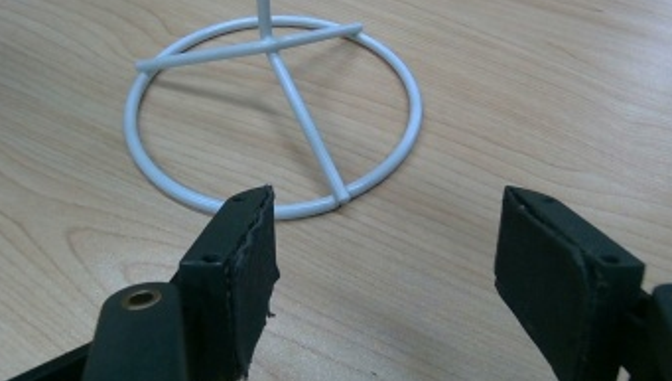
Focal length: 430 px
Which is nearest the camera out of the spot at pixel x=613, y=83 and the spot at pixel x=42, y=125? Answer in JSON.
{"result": "spot at pixel x=42, y=125"}

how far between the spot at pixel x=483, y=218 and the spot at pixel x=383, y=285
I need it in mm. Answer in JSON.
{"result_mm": 51}

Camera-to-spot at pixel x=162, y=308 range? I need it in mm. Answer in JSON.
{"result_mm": 64}

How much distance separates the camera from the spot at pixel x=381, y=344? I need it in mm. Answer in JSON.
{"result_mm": 138}

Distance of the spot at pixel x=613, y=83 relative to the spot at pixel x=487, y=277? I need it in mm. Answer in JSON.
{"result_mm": 148}

